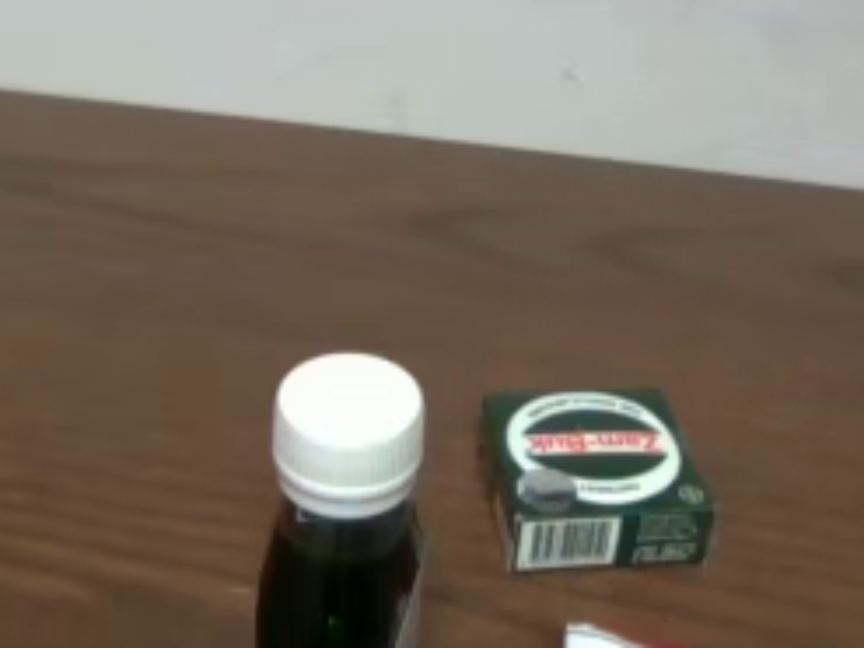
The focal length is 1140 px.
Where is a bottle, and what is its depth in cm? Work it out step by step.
Location: (341, 579)
Edges: (258, 585), (419, 597)
Span in pixels = √((419 − 258)² + (597 − 585)²) = 161 px
True span ≈ 3.4 cm
Depth = focal length × true span ÷ span in pixels = 1140 × 3.4 ÷ 161 = 24.1 cm
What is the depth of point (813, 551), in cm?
36.9
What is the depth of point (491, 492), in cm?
36.7
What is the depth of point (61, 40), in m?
0.599
